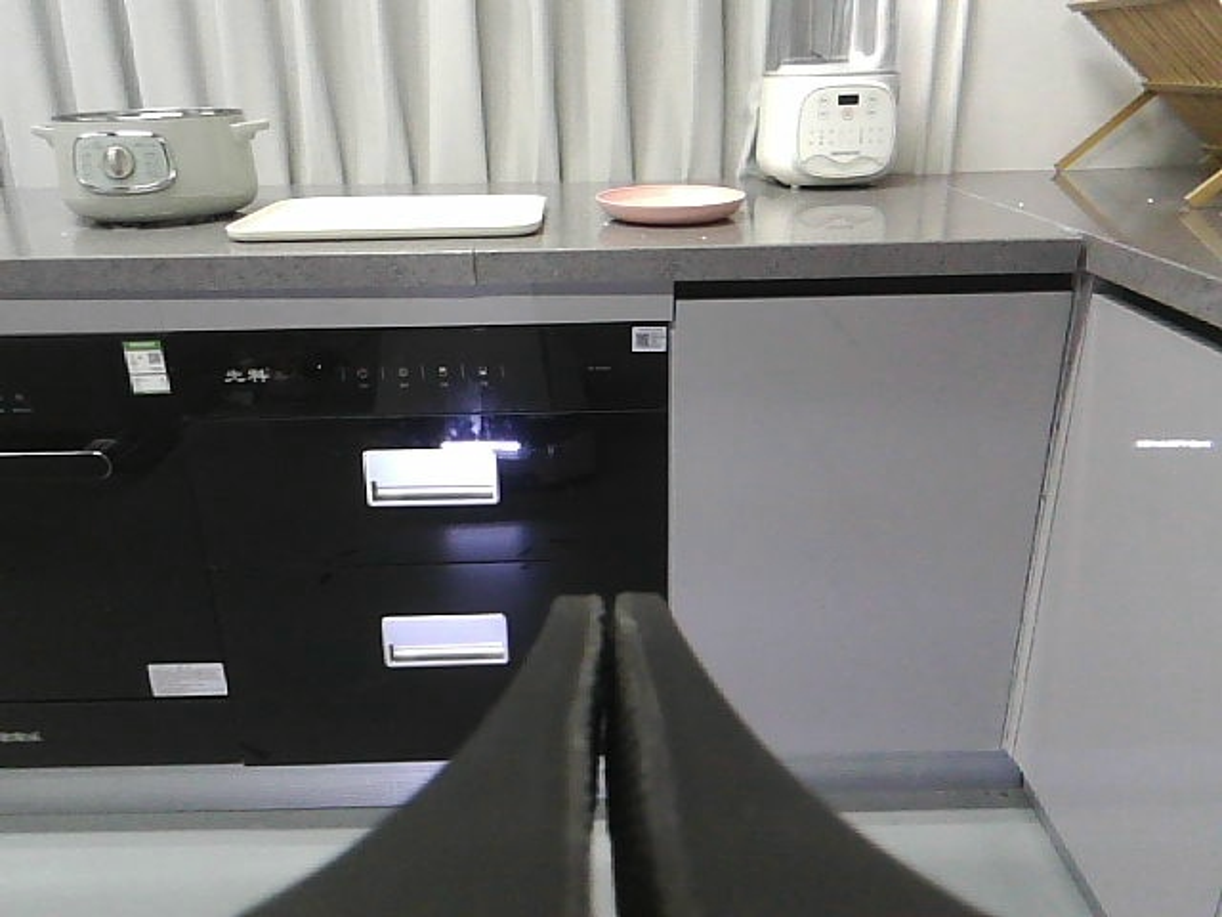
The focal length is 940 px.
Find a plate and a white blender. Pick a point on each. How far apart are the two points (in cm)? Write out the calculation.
Plate: pixel (655, 211), depth ≈ 118.2 cm
White blender: pixel (829, 94), depth ≈ 138.5 cm
Gap in the image plane ≈ 33.9 cm
Depth gap = 138.5 − 118.2 = 20.3 cm
Distance = √(gap in the image plane² + depth gap²) = √(33.9² + 20.3²) = 39.5 cm
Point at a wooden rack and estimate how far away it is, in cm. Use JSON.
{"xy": [1169, 39], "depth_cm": 131.3}
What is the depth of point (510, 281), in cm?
106.2
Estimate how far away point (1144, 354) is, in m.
0.95
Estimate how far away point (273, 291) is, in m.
1.07
